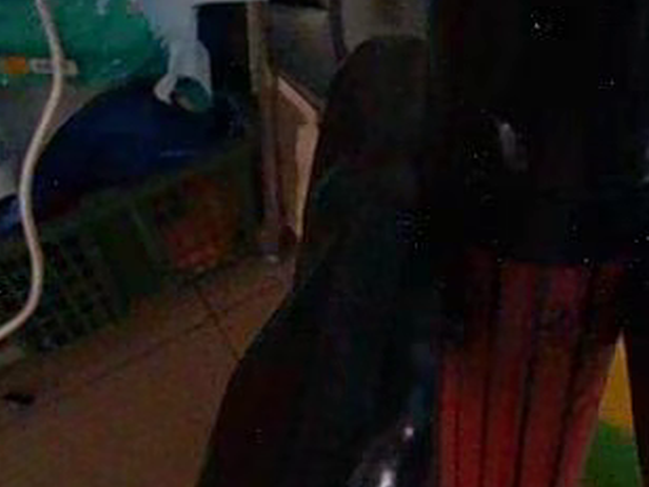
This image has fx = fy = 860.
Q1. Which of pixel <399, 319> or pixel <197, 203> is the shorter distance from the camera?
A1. Pixel <399, 319> is closer.

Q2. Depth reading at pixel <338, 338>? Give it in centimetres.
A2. Roughly 6.6 cm.

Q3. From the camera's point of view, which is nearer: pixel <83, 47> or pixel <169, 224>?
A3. The nearer one is pixel <83, 47>.

